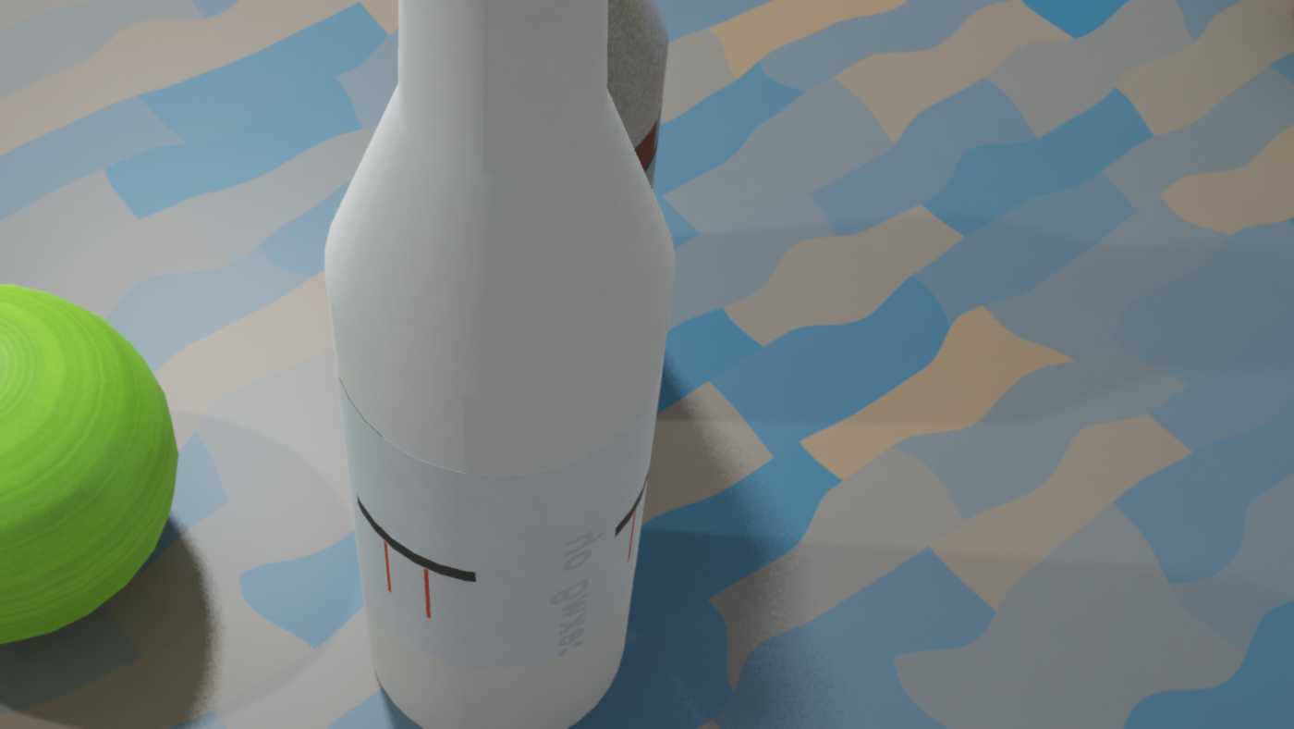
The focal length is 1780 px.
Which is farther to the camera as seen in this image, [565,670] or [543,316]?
[565,670]

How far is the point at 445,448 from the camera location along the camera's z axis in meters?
0.301

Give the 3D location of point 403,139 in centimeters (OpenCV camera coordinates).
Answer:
(-3.7, -3.4, 26.9)

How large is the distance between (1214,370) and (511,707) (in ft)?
0.711

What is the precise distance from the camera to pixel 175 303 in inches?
18.29

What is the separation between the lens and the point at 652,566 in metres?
0.429

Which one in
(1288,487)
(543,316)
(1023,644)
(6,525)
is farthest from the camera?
(1288,487)

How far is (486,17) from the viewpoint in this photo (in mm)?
241

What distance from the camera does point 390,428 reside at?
30.5cm

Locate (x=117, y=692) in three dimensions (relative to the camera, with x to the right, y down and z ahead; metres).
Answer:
(-0.119, 0.074, 0.400)

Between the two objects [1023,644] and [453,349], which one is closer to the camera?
[453,349]

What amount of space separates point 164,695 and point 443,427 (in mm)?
144

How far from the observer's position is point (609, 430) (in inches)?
12.14

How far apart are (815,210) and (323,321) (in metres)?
0.140

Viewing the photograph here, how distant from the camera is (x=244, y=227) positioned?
48.1cm

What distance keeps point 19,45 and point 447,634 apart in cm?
25.7

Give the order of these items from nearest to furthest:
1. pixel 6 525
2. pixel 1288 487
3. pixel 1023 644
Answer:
pixel 6 525, pixel 1023 644, pixel 1288 487

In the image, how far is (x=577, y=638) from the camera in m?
0.368

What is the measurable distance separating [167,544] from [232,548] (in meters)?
0.015

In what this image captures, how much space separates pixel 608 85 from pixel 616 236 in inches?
3.64

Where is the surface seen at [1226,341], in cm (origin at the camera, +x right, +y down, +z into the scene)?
(15.7, -0.6, 48.3)

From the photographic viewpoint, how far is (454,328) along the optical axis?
0.280 meters
